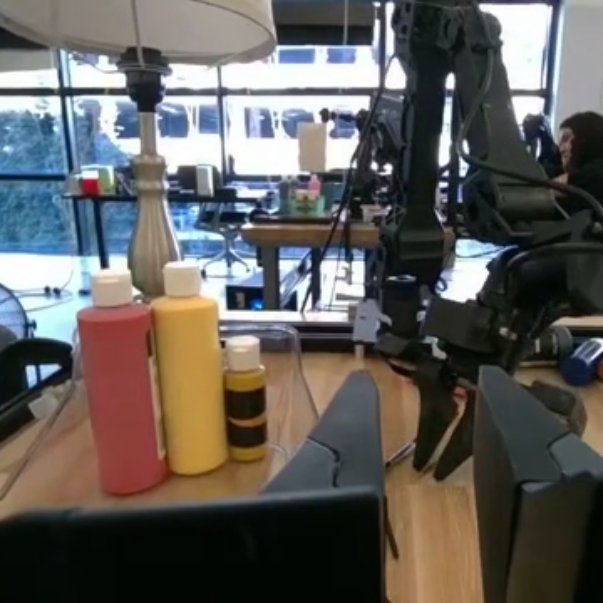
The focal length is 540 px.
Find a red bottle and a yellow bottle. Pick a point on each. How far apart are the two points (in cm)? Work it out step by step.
Red bottle: at (114, 324), depth ≈ 36.6 cm
Yellow bottle: at (185, 310), depth ≈ 39.3 cm
Difference across the image ≈ 4.0 cm
Depth difference = 39.3 - 36.6 = 2.7 cm
Distance = √(difference across the image² + depth difference²) = √(4.0² + 2.7²) = 4.8 cm
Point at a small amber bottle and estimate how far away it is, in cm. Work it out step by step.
Pixel: (245, 374)
Edge pixels: (243, 335), (247, 461)
Apparent span = √((247 - 243)² + (461 - 335)²) = 126 px
Real span ≈ 10.4 cm
Distance = focal length × real span / apparent span = 540 × 10.4 / 126 = 44.6 cm
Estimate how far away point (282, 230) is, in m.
2.014
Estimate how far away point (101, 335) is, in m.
0.366
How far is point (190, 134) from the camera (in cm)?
415.9
